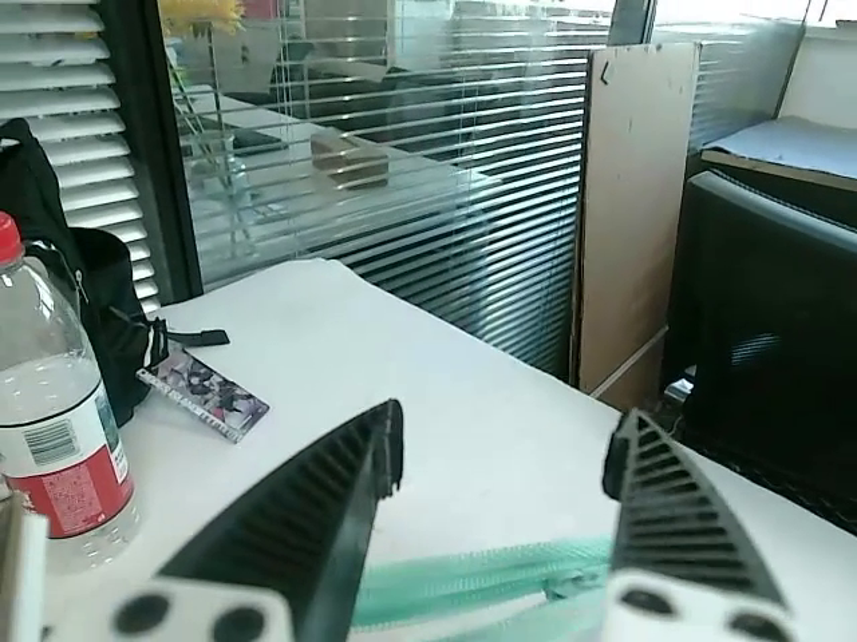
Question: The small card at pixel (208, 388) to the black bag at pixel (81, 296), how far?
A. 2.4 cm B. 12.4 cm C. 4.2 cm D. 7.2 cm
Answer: B. 12.4 cm

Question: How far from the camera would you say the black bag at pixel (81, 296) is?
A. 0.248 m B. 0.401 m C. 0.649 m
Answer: B. 0.401 m

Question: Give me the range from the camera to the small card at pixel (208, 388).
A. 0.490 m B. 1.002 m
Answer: A. 0.490 m

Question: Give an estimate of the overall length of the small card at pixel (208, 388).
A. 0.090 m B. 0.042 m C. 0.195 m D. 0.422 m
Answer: A. 0.090 m

